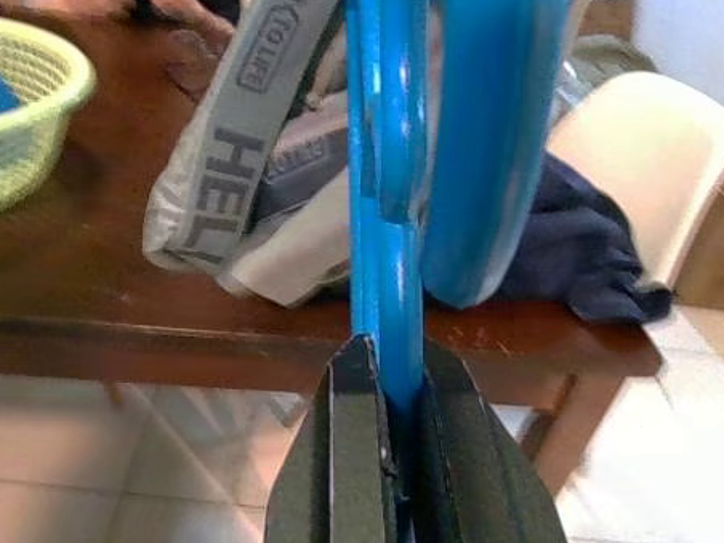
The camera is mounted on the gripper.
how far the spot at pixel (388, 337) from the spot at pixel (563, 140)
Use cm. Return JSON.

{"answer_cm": 87.9}

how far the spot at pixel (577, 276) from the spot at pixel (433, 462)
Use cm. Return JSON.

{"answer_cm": 42.4}

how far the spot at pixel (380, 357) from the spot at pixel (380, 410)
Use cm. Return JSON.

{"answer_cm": 0.8}

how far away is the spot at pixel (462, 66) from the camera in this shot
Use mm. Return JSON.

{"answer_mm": 61}

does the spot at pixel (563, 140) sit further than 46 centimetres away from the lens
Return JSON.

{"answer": true}

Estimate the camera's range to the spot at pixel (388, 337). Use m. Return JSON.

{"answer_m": 0.089}

